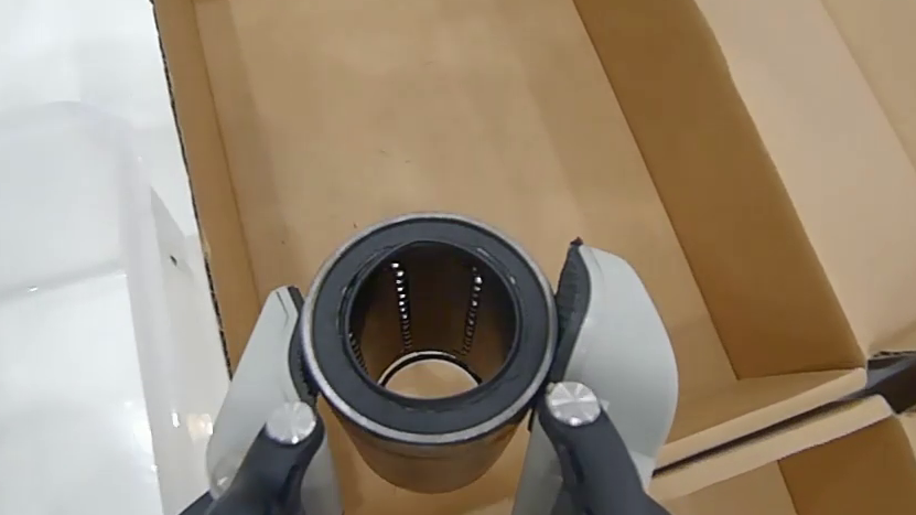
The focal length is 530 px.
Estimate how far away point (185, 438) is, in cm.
13.4
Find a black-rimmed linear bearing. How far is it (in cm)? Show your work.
Pixel: (423, 449)
Endpoints: (337, 415), (538, 270)
Size in pixels = sqrt((538 - 337)**2 + (415 - 270)**2) = 248 px
Actual size ~ 5.0 cm
Distance = focal length * actual size / size in pixels = 530 * 5.0 / 248 = 10.7 cm
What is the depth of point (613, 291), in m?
0.105
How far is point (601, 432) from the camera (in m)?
0.085
